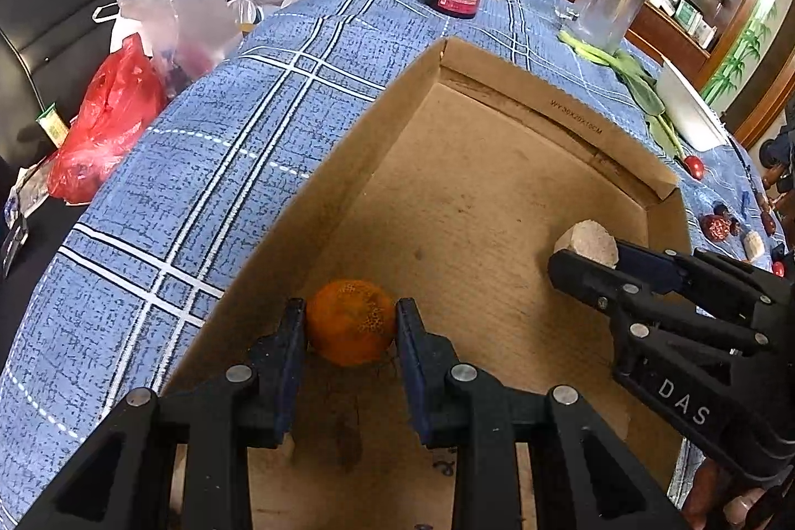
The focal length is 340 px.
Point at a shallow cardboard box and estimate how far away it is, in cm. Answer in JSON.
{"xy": [547, 107], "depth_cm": 18.8}
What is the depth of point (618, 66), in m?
0.287
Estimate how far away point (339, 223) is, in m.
0.153
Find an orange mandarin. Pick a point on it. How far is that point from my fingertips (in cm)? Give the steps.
Where the fingertips would meet: at (351, 307), depth ≈ 13.1 cm
Orange mandarin: at (351, 322), depth ≈ 10.3 cm
Ahead = object depth − fingertip depth = 10.3 − 13.1 = -2.8 cm
Right of the fingertips ≈ 0.0 cm
Down from the fingertips ≈ -0.2 cm
Total distance = √(ahead² + right² + down²) = √((-2.8)² + 0.0² + (-0.2)²) = 2.8 cm
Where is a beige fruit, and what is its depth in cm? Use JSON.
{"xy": [586, 240], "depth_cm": 13.5}
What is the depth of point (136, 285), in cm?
11.9
